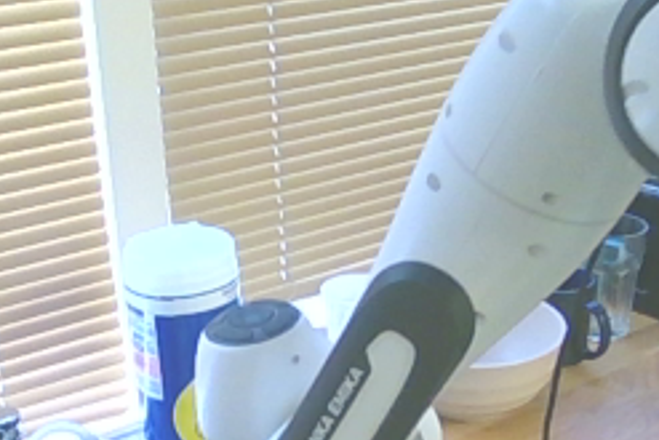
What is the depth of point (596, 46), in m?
0.473
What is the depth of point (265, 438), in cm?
73.6
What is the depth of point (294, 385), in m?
0.718
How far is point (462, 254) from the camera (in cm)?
54.1
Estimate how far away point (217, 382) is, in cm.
72.4
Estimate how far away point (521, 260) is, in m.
0.537
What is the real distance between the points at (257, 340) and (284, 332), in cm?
2.0
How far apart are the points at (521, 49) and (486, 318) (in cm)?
13.8
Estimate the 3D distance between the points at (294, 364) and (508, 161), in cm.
24.7
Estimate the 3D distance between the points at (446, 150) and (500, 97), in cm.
4.6
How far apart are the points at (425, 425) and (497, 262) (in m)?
0.202
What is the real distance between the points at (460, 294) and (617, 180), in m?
0.094
